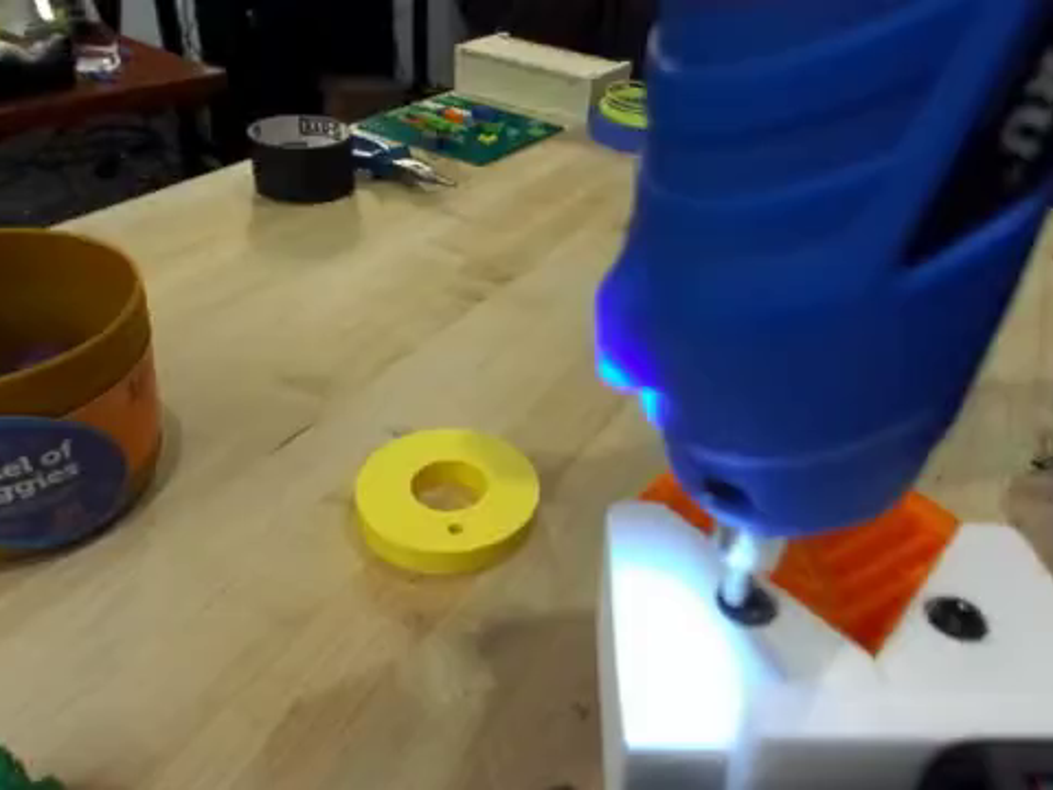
I'm about to grab the black tape roll. How wide is it in cm? Leave out the unit.
8.1
Where along the depth axis is the brown bucket, counting from the camera in cm? Leave out the unit.
30.1
Distance, the green mat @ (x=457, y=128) to the screwdriver @ (x=841, y=242) in cm? Leave out the unit.
82.8
